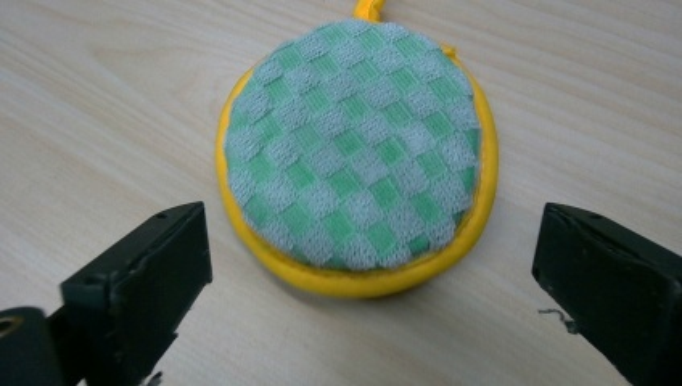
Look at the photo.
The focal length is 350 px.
From the camera's viewpoint, is the surface at x=422, y=110 closer in than the surface at x=197, y=219? Yes or no?
Answer: no
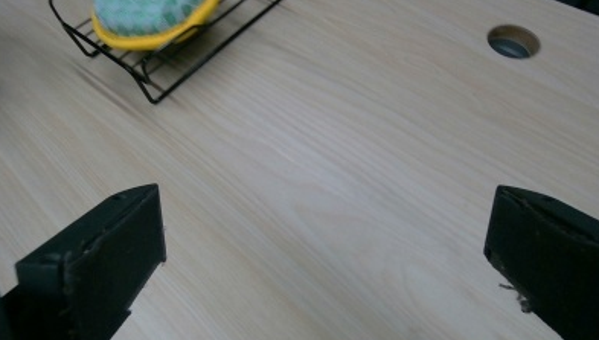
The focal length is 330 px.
From the camera's viewpoint, is the surface at x=270, y=237 closer in than the surface at x=358, y=16? Yes or no?
Answer: yes
